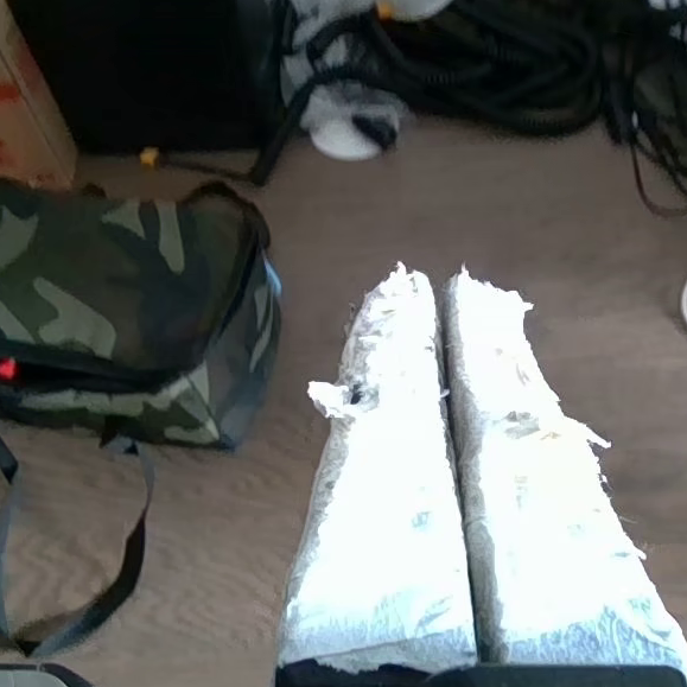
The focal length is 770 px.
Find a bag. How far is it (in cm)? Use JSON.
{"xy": [96, 318], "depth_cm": 69.2}
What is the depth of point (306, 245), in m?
0.940
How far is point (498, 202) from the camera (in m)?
0.952
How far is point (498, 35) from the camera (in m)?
1.027
